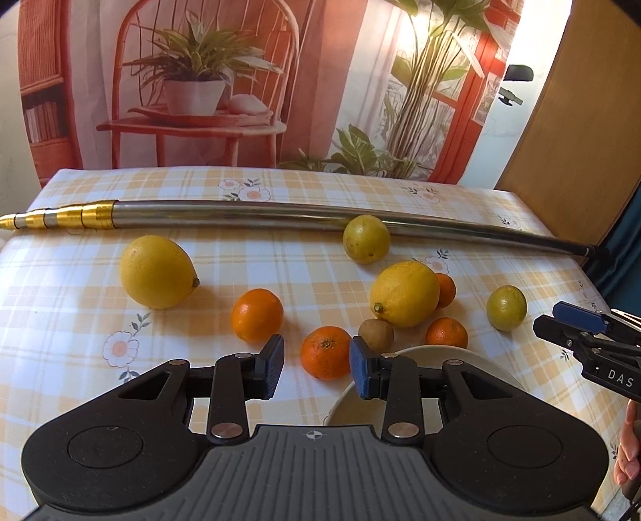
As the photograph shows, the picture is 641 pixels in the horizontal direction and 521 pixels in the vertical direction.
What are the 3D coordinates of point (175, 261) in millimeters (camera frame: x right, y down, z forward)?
(-101, -7, 200)

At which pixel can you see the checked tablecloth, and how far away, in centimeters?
[60,305], 19.3 centimeters

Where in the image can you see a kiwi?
(375, 334)

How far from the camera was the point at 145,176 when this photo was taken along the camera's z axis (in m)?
0.346

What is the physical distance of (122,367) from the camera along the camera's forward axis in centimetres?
17.8

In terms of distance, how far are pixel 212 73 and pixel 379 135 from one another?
415 mm

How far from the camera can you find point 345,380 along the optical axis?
21.2 centimetres

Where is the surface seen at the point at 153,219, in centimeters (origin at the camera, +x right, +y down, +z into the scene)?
(-16.2, -5.2, 26.7)

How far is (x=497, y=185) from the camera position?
0.622 m

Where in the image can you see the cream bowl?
(461, 357)

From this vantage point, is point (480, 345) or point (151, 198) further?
point (151, 198)

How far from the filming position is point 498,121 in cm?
86.5

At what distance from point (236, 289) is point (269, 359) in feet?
0.489

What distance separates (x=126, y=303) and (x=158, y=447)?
0.207 m

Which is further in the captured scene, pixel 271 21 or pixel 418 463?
pixel 271 21

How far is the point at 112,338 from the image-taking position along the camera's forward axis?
19.1 cm

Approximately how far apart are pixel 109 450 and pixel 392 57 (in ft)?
2.376

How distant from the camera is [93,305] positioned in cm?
20.3

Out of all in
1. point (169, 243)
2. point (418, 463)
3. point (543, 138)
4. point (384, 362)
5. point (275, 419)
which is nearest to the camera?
point (418, 463)

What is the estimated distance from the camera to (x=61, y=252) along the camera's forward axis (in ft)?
0.750

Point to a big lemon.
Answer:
(405, 293)

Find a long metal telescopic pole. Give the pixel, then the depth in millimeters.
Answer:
(261, 213), 290 millimeters

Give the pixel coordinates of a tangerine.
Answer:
[327,352]
